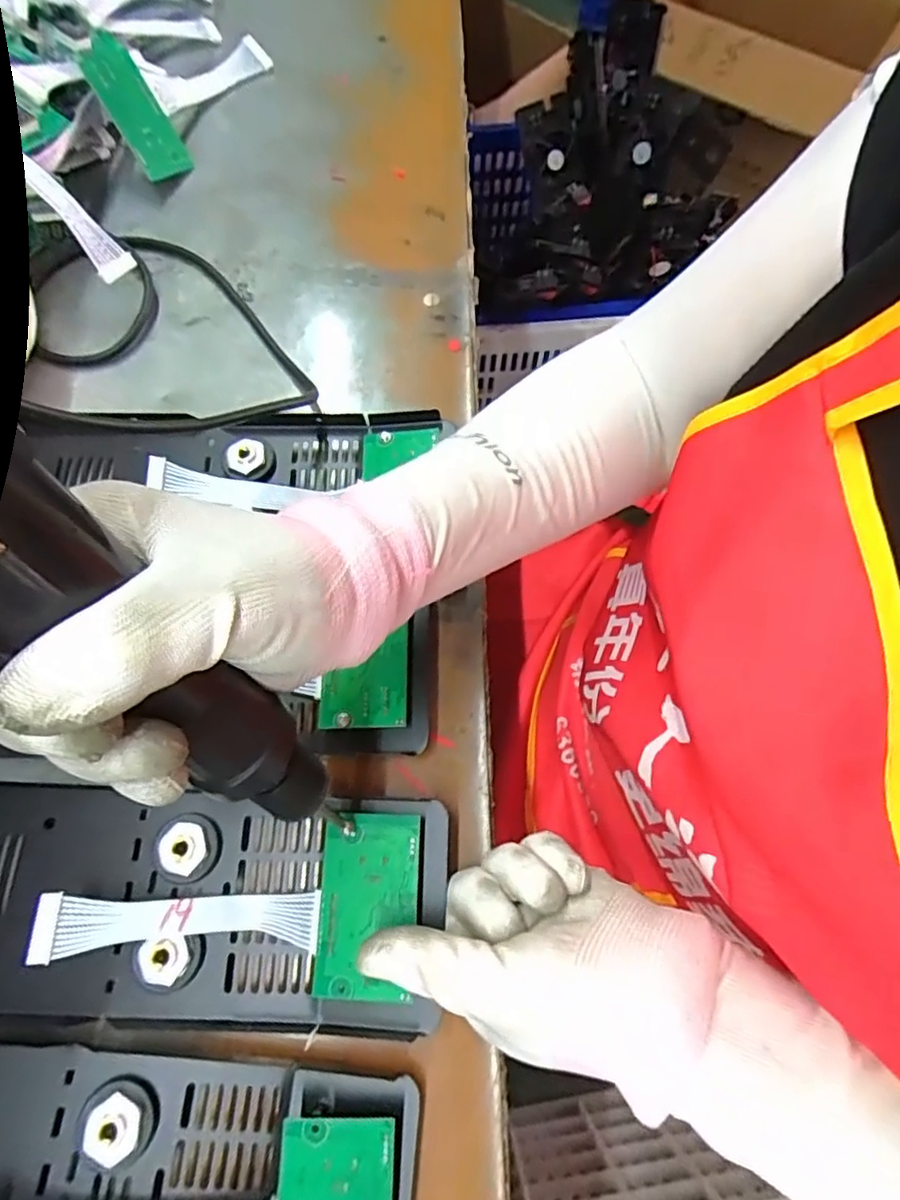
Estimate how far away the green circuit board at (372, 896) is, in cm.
27.6
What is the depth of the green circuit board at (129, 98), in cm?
43.5
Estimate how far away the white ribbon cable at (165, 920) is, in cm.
27.0
